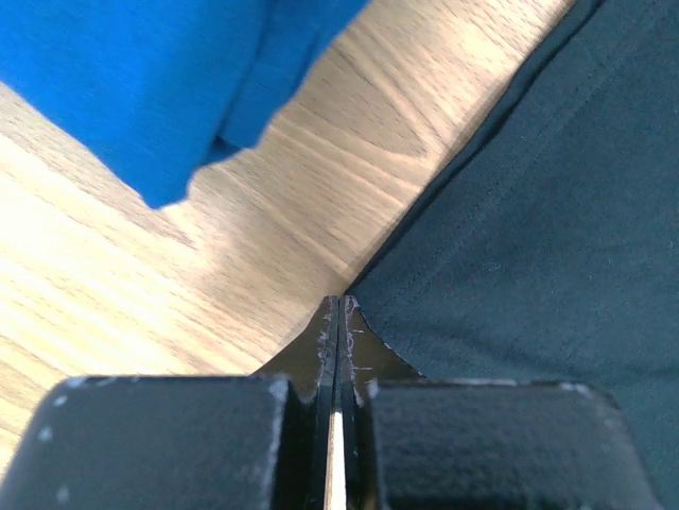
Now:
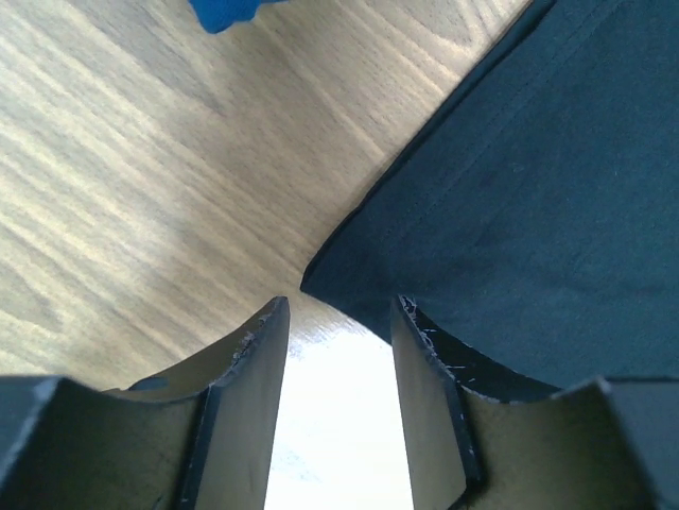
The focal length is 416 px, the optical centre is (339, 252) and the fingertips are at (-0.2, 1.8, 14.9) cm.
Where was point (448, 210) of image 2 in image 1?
[418, 309]
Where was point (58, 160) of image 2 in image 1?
[66, 298]
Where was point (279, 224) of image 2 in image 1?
[256, 336]
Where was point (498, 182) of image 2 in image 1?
[471, 281]
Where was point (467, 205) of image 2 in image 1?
[439, 304]
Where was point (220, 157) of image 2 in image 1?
[196, 284]
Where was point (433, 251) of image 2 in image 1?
[407, 347]
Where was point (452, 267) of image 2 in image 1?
[430, 360]
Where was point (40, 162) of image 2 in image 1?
[52, 301]
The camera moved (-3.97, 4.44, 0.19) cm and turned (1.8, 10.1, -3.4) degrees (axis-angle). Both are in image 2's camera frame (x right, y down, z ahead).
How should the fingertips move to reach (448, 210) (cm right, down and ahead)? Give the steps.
Match in image 1: (418, 309)
Lens distortion: small
Corrected for the turn = (418, 309) rotated by (-1.8, -10.1, 3.4) degrees = (340, 324)
Disparity in y = 324 - 210 = 114 px
Pixels from centre = 324 - 252 = 72 px
Depth = (focal length * move down - pixels from centre * move ahead) / disparity = (416 * 4.44 - 72 * 0.19) / 114 = (1847.04 - 13.68) / 114 = 1833.36 / 114 = 16.1 cm
Right of the camera = (x - centre x) * depth / focal length = (448 - 339) * 16.1 / 416 = 4.2 cm
Down from the camera = (y - centre y) * depth / focal length = (210 - 252) * 16.1 / 416 = -1.6 cm
Offset = (right, down, depth) - fingertips = (4.2, -1.6, 16.1) - (-0.2, 1.8, 14.9) = (4.4, -3.4, 1.2) cm
Is that point where the fingertips would close? no
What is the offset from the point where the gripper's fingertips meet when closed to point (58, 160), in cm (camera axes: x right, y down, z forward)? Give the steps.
Match in image 1: (66, 298)
Lens distortion: small
Corrected for the turn = (66, 298) rotated by (-1.8, -10.1, 3.4) degrees = (-59, 298)
Disparity in y = 298 - 160 = 138 px
Pixels from centre = 298 - 252 = 46 px
Depth = (focal length * move down - pixels from centre * move ahead) / disparity = (416 * 4.44 - 46 * 0.19) / 138 = (1847.04 - 8.74) / 138 = 1838.3 / 138 = 13.3 cm
Right of the camera = (x - centre x) * depth / focal length = (58 - 339) * 13.3 / 416 = -9.0 cm
Down from the camera = (y - centre y) * depth / focal length = (160 - 252) * 13.3 / 416 = -2.9 cm
Offset = (right, down, depth) - fingertips = (-9.0, -2.9, 13.3) - (-0.2, 1.8, 14.9) = (-8.8, -4.7, -1.6) cm
Is that point where the fingertips would close? no
